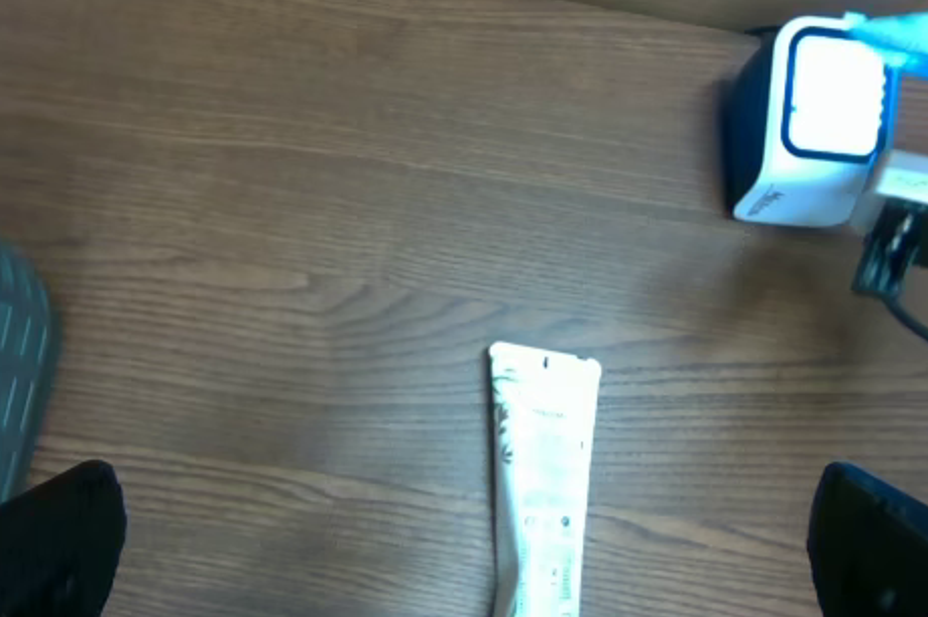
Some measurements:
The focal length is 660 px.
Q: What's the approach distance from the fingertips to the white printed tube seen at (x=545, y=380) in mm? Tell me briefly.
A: 274 mm in the pointing direction.
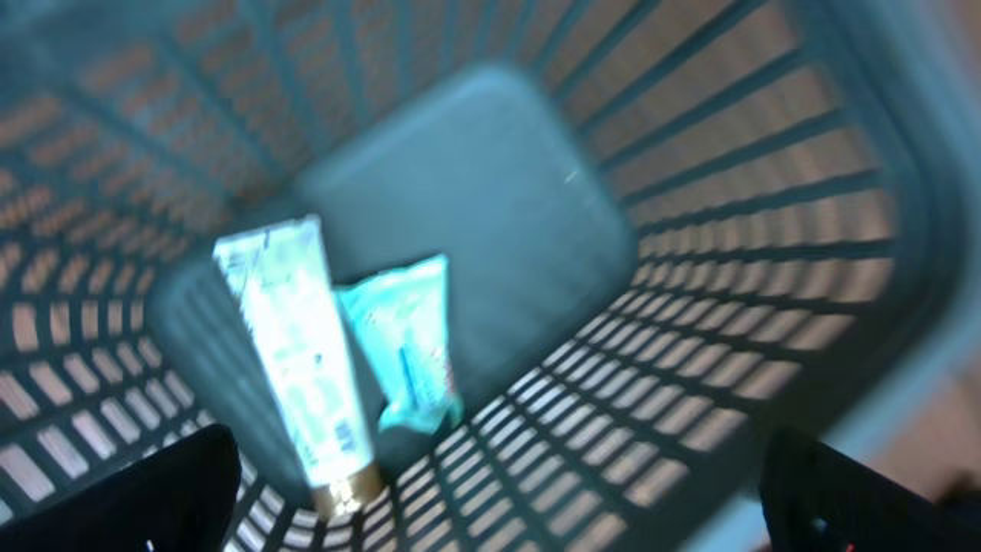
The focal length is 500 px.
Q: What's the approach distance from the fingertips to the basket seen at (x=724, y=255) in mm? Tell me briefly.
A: 224 mm in the pointing direction.
